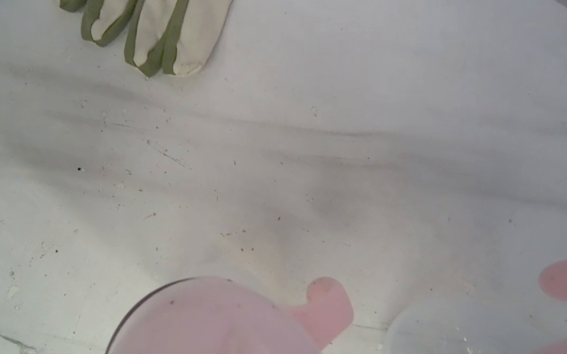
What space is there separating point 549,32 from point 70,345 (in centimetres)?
41.4

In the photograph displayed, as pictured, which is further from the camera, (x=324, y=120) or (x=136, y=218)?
(x=324, y=120)

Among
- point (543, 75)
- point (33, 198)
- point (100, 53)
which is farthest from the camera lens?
point (543, 75)

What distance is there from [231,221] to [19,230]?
0.526 ft

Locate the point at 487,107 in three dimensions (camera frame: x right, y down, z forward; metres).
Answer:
(0.144, -0.046, 0.302)

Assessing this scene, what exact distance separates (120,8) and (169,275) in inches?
7.72

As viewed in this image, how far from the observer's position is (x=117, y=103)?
26.5cm

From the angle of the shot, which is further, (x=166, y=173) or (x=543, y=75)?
(x=543, y=75)

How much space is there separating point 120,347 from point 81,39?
27.1 cm

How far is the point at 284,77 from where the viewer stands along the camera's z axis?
28.7 cm

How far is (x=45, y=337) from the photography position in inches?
8.74

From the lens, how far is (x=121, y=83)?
269mm

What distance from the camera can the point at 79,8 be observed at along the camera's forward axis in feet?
0.90

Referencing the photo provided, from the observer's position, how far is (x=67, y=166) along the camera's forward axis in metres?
0.25

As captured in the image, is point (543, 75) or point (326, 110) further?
point (543, 75)

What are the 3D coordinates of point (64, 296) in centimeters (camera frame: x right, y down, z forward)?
(-15.9, 8.1, 23.0)

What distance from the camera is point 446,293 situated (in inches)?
10.59

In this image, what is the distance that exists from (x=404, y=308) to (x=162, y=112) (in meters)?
0.22

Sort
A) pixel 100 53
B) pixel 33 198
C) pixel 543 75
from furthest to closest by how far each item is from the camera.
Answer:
1. pixel 543 75
2. pixel 100 53
3. pixel 33 198

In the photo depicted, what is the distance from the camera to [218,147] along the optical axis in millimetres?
269

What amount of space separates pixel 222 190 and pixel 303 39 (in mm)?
128

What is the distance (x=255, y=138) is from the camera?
274 mm

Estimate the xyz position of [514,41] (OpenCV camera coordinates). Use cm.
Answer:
(16.7, -9.3, 31.6)
